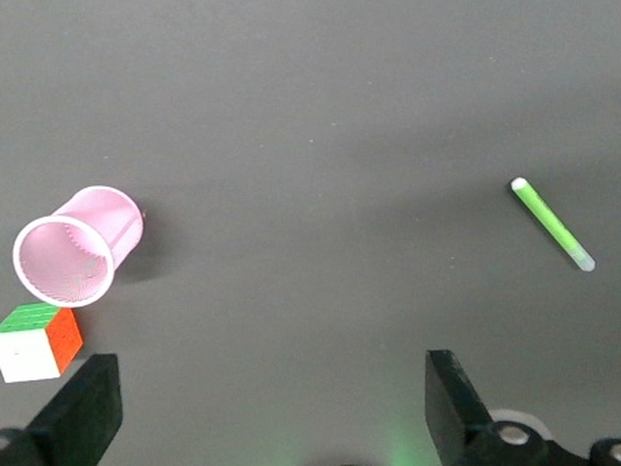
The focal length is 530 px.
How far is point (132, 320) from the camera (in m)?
0.598
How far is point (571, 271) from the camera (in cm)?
56.4
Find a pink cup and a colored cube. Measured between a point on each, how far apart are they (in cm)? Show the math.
Pink cup: at (76, 252), depth ≈ 53.5 cm
Colored cube: at (38, 342), depth ≈ 54.1 cm
Difference across the image ≈ 10.3 cm
Depth difference = 54.1 - 53.5 = 0.6 cm
Total distance = √(difference across the image² + depth difference²) = √(10.3² + 0.6²) = 10.3 cm
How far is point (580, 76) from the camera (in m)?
0.500
